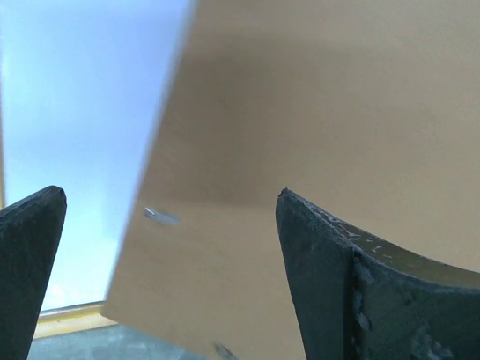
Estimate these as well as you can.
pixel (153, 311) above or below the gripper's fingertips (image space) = Below.
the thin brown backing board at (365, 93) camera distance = 8.4 inches.
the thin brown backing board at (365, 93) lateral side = Right.
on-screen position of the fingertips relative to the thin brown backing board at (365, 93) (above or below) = Below.
